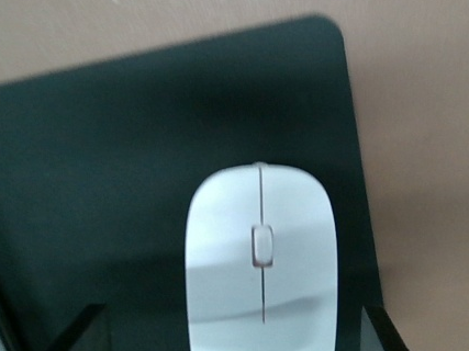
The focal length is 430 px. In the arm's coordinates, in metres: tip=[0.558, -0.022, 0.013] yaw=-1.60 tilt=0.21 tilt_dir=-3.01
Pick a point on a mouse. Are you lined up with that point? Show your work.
Mouse: pixel (260, 281)
Where the gripper would land: (237, 312)
Offset right in the picture ≈ 0.010 m
Offset up in the picture ≈ 0.013 m
Picture right, in the arm's axes = (cos(yaw), sin(yaw)) = (cos(-1.60), sin(-1.60)) = (-0.029, -1.000)
Picture up, in the arm's axes = (-sin(yaw), cos(yaw)) = (1.000, -0.029)
Move = offset right × picture right + offset up × picture up = 0.010 × (-0.029, -1.000) + 0.013 × (1.000, -0.029) = (0.013, -0.010) m
New position = tip + move = (0.558, -0.022) + (0.013, -0.010) = (0.571, -0.032) m
Length of the move = √(0.013² + (-0.010)²) = 0.016 m
Lined up (within 0.02 m)? 0.016 < 0.02, so yes
